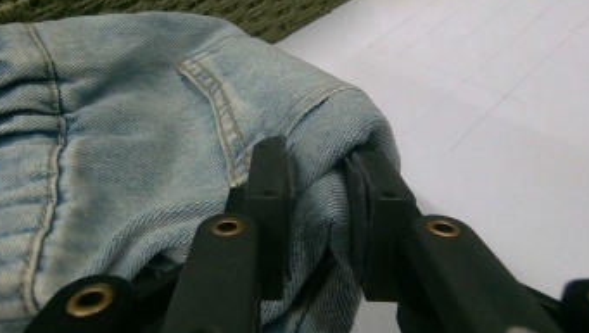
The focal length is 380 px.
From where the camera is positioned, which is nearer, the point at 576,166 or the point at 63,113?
the point at 63,113

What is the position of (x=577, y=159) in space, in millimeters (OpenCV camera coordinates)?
(158, -4, 213)

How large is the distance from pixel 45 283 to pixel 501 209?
0.667 feet

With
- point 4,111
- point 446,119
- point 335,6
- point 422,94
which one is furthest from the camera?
point 335,6

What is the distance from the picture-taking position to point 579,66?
26.0cm

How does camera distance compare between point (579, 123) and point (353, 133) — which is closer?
point (353, 133)

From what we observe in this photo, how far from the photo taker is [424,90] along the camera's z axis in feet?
0.90

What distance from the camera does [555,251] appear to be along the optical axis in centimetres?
18.2

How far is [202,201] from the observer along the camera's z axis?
114 millimetres

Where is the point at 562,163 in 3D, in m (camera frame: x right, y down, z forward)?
(0.150, -0.002, 0.213)

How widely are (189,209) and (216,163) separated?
2.6cm

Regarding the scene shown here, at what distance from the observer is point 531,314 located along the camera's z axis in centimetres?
5.2

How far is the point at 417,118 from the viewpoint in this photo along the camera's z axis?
257 mm

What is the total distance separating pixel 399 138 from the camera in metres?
0.25

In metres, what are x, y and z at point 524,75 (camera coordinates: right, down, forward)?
(0.161, -0.064, 0.265)

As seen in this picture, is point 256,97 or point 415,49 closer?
point 256,97

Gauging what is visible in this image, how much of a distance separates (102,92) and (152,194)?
55mm

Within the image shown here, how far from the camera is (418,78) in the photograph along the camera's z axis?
0.28 metres

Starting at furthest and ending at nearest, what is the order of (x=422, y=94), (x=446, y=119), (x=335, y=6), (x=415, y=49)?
(x=335, y=6), (x=415, y=49), (x=422, y=94), (x=446, y=119)

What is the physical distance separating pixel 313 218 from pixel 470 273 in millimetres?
40

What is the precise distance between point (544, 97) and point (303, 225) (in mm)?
230

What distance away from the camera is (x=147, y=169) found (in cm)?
13.6

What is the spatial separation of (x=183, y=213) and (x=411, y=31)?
286mm
